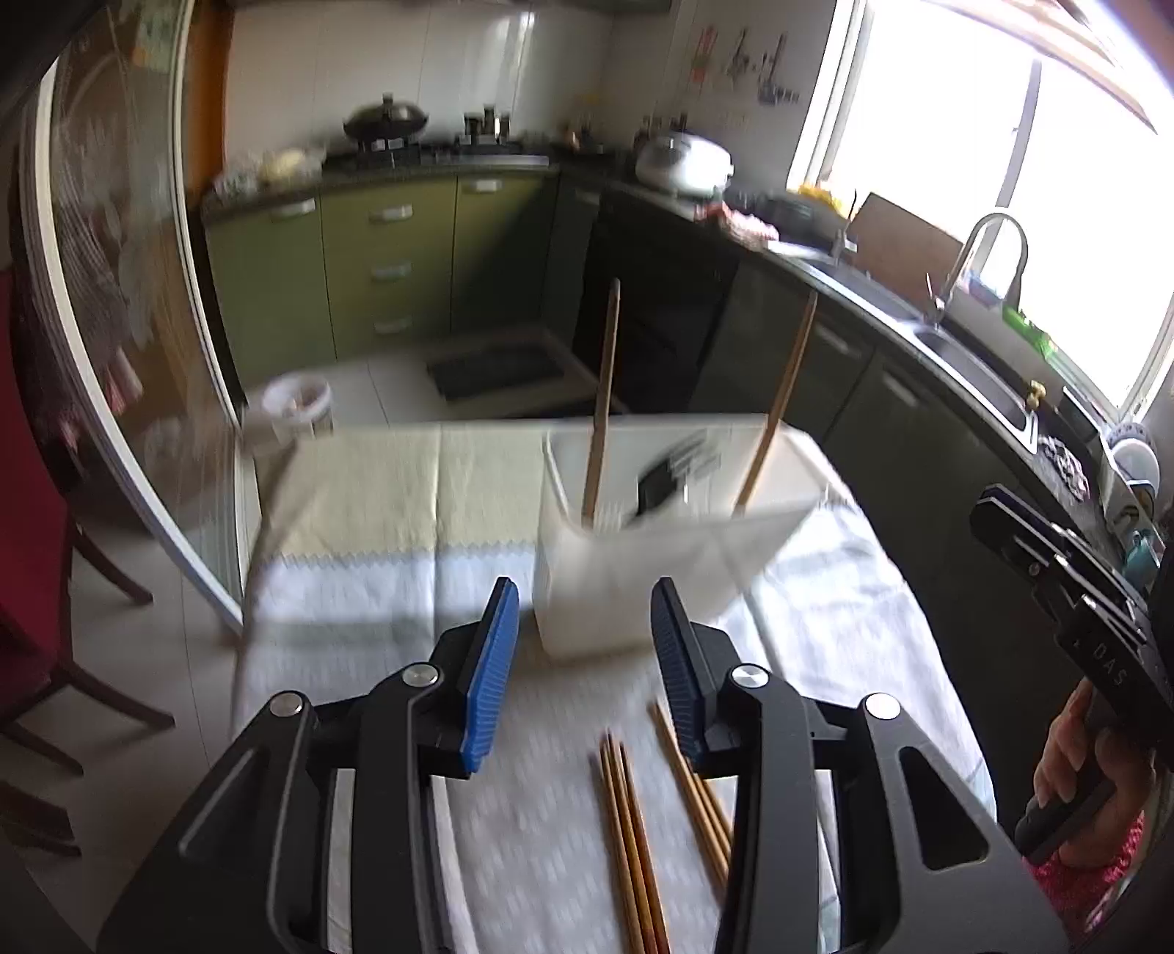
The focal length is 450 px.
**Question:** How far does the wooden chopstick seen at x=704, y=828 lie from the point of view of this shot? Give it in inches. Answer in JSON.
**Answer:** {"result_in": 8.5}

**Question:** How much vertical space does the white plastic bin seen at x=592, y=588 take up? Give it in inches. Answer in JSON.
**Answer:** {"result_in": 6.2}

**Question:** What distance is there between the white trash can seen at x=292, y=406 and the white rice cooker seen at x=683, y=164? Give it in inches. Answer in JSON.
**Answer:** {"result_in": 58.7}

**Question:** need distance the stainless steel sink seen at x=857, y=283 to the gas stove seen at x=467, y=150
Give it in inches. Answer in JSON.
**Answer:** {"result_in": 56.4}

